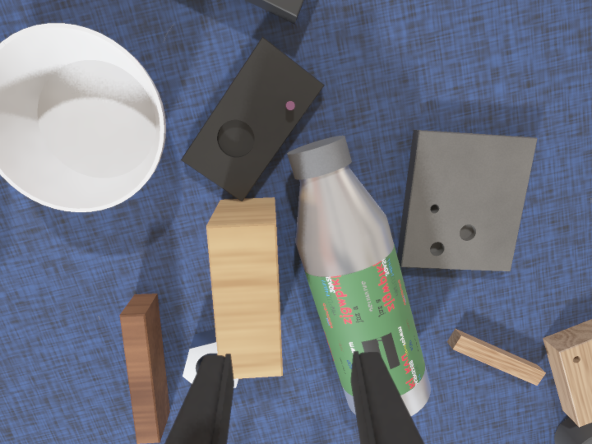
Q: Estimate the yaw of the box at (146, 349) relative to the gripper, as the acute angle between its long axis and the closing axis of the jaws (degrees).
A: 90 deg.
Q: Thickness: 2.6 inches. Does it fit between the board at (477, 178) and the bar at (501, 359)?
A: No.
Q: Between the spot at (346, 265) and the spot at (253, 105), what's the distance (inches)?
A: 3.7 inches.
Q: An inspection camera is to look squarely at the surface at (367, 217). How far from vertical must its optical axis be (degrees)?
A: 42 deg.
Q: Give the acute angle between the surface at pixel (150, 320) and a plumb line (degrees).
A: 1 deg.
